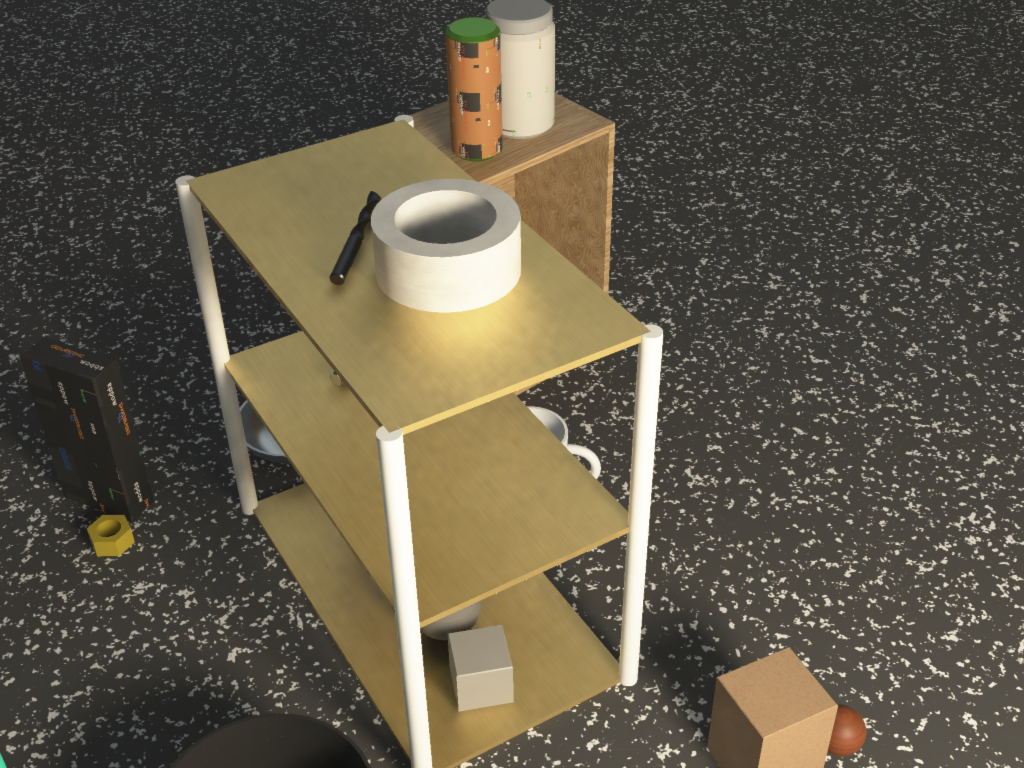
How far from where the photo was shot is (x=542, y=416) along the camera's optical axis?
134.6 centimetres

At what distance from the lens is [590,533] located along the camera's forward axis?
102.8 centimetres

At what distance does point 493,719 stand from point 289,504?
34.7 cm

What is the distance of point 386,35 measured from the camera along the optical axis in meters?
2.269

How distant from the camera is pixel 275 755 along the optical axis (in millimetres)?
1048

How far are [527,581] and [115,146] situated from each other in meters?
1.100

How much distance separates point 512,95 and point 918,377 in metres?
0.586

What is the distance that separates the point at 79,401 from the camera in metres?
1.236

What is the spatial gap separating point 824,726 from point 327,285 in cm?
52.7

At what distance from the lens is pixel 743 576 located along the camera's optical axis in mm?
1256

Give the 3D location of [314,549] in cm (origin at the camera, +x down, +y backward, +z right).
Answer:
(16.6, -128.4, -19.8)

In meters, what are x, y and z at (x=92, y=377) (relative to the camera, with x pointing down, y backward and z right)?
(-0.006, -1.210, -0.397)

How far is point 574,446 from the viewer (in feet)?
4.288

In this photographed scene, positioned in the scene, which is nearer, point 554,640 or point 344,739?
point 344,739

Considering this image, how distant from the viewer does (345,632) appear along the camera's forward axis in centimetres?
119.9

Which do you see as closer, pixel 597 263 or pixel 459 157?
pixel 459 157

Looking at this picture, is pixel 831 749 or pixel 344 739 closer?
pixel 344 739
